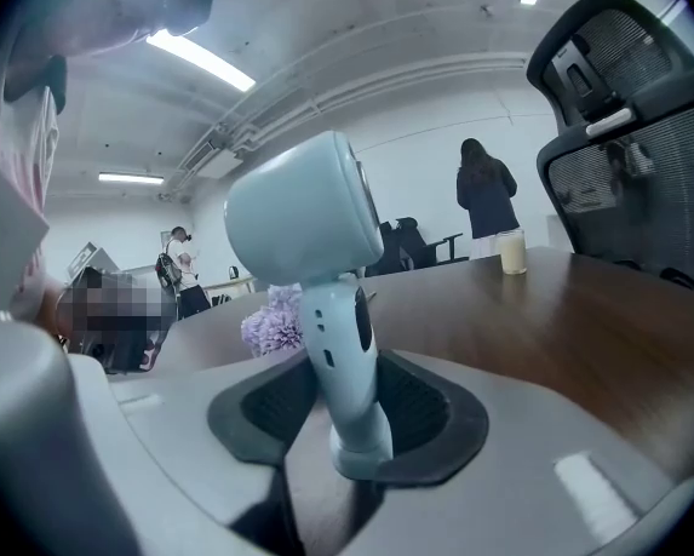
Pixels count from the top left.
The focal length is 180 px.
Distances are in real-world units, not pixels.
What is the direct line distance between pixel column 411, row 126 and pixel column 351, row 124? Answer in a sentence.
=> The Euclidean distance from pixel column 411, row 126 to pixel column 351, row 124 measures 86 cm.
Depth order question: does pixel column 196, row 210 come after the pale cup at pixel column 514, row 252 going away from the camera? Reply YES or NO.
=> YES
Is distance camera to pixel column 401, row 126 smaller than 100 cm? Reply YES or NO.
=> NO
Is pixel column 411, row 126 less than 380 cm away from where the picture was taken? Reply YES or NO.
=> YES
Camera-to-pixel column 378, row 327 range? Answer in a sentence.
=> From where the picture was taken, pixel column 378, row 327 is about 26 cm away.
How far is pixel column 351, row 124 from me, looking through this camera? Answer in a sentence.
=> Pixel column 351, row 124 lies at roughly 212 cm from the camera.
Guess how far pixel column 322, row 99 is from the lens. Answer in a sentence.
=> The z-distance from the camera to pixel column 322, row 99 is 164 cm.
What's the distance from my viewpoint to pixel column 221, row 351? Answer in a sentence.
=> The scene depth at pixel column 221, row 351 is 28 cm.
